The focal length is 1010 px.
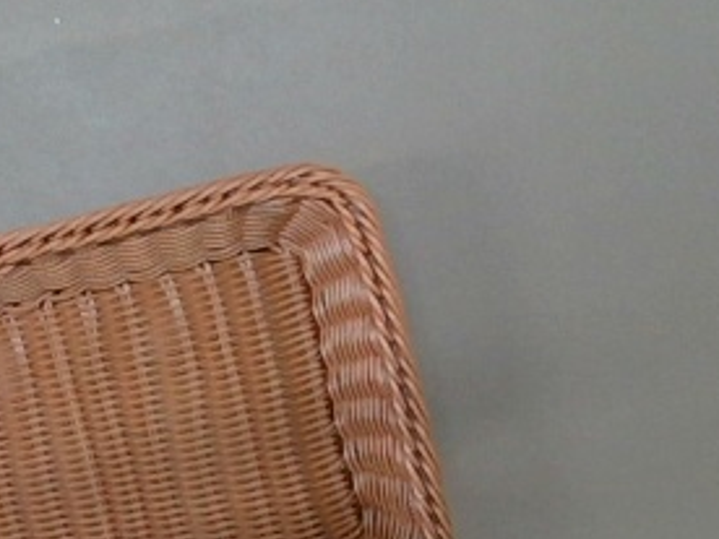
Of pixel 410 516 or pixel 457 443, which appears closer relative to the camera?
pixel 410 516

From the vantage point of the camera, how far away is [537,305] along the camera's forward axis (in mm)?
569

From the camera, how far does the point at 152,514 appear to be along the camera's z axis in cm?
53.1

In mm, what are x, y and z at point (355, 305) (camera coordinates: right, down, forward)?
(-3, 19, 510)

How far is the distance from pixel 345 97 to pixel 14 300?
0.202m

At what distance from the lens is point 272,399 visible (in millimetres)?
540

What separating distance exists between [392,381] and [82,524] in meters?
0.186

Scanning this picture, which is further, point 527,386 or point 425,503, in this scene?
point 527,386

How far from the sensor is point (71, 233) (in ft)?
1.523

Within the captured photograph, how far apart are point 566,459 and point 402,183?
0.177m

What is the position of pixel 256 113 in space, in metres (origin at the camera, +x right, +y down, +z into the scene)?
(-0.055, -0.081, 0.537)

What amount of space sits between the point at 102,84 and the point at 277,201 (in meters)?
0.118

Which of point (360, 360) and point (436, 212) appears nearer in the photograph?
point (360, 360)

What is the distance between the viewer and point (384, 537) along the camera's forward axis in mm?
537

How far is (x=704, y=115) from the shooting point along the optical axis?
0.581 meters

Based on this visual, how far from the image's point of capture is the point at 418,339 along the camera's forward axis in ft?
1.830

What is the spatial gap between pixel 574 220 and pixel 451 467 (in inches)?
5.82

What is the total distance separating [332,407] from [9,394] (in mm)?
174

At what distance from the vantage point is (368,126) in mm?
548

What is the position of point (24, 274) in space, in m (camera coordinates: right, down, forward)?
(-0.164, 0.002, 0.480)

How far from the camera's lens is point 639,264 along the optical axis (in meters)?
0.578
